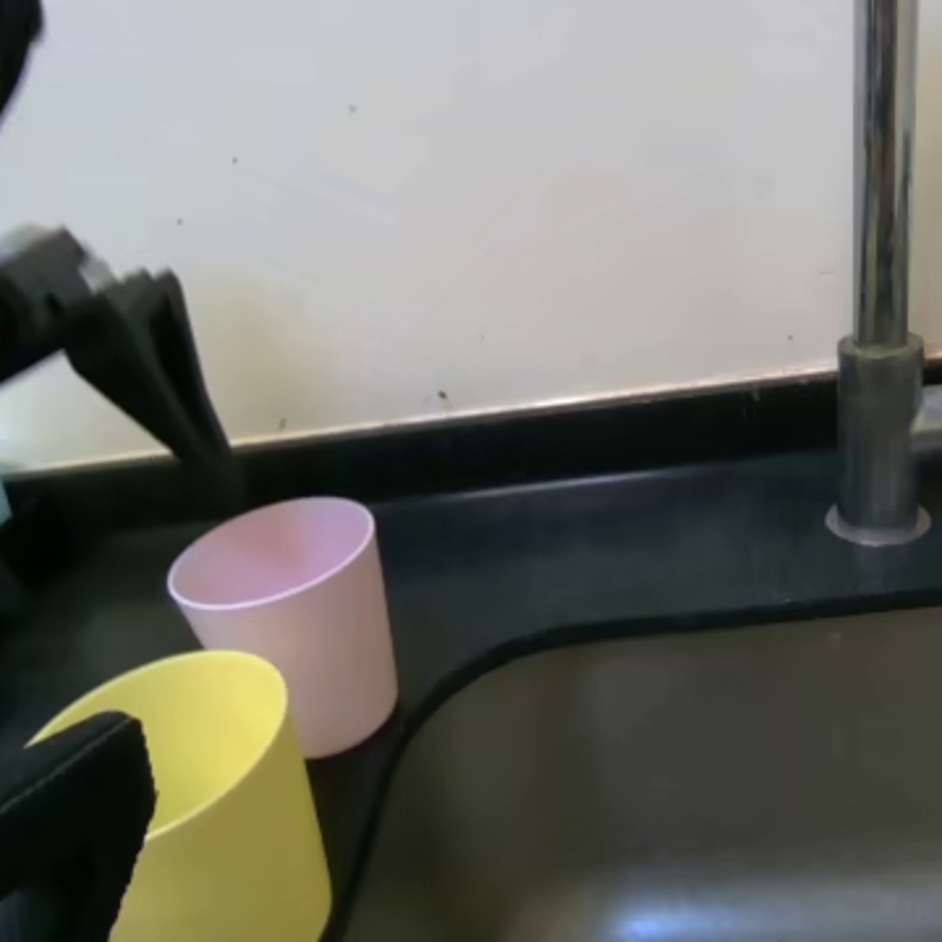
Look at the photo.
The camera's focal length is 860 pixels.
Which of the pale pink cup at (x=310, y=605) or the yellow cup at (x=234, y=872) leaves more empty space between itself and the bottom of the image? the pale pink cup
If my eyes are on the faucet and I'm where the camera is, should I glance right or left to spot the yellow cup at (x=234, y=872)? left
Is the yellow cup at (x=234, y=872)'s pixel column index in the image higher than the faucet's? no
